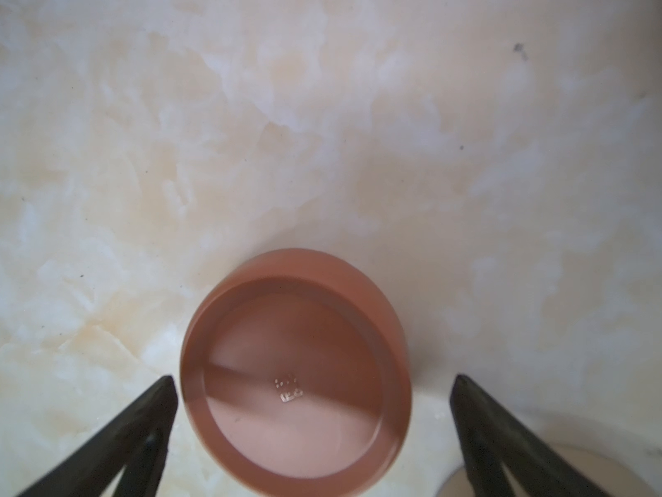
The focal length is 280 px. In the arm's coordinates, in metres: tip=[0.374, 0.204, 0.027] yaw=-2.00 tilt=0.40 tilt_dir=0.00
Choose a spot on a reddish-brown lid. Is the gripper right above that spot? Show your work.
Reddish-brown lid: pixel (295, 377)
Spot straight below the gripper: (314, 396)
Error right in the picture ≈ -0.005 m
Error up in the picture ≈ 0.010 m
Picture right, in the arm's axes = (cos(yaw), sin(yaw)) = (cos(-2.00), sin(-2.00)) = (-0.416, -0.909)
Picture up, in the arm's axes = (-sin(yaw), cos(yaw)) = (0.909, -0.416)
Move = error right * picture right + error up * picture up = -0.005 * (-0.416, -0.909) + 0.010 * (0.909, -0.416) = (0.011, 0.000) m
Target = tip + move = (0.374, 0.204) + (0.011, 0.000) = (0.385, 0.204) m
Length of the move = sqrt(0.011^2 + 0.000^2) = 0.011 m
Lined up (within 0.02 m)? 0.011 < 0.02, so yes
